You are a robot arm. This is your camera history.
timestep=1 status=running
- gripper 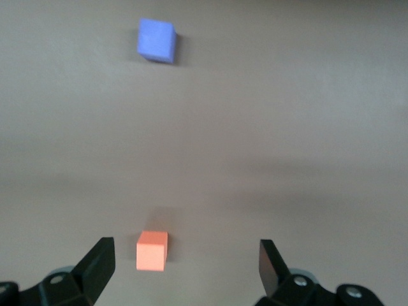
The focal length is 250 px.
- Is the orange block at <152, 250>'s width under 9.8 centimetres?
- yes
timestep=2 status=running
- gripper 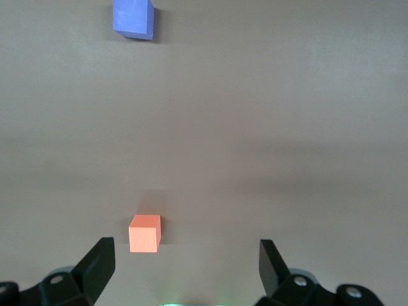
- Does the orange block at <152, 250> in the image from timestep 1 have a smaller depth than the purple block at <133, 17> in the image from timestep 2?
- no
